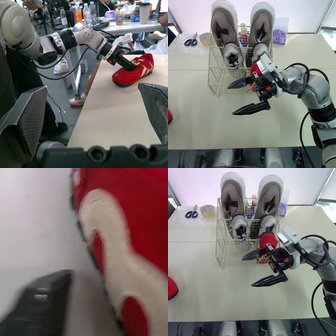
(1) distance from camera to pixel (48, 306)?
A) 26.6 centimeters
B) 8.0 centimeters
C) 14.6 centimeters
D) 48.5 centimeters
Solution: B) 8.0 centimeters
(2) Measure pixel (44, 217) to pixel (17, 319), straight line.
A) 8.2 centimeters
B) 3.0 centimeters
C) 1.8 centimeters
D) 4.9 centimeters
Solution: D) 4.9 centimeters
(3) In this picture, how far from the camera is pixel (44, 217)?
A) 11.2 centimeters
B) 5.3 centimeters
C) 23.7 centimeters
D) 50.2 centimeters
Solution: A) 11.2 centimeters
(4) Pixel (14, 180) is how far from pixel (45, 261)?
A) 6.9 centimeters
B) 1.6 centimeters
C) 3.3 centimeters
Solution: C) 3.3 centimeters
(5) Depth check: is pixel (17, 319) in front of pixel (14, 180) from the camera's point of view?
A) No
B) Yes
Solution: B) Yes
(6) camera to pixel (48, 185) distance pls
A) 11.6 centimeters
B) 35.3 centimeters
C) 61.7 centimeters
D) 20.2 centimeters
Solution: A) 11.6 centimeters
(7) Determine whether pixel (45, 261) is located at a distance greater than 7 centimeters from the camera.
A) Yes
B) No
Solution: A) Yes
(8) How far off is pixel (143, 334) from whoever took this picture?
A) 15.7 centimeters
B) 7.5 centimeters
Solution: B) 7.5 centimeters
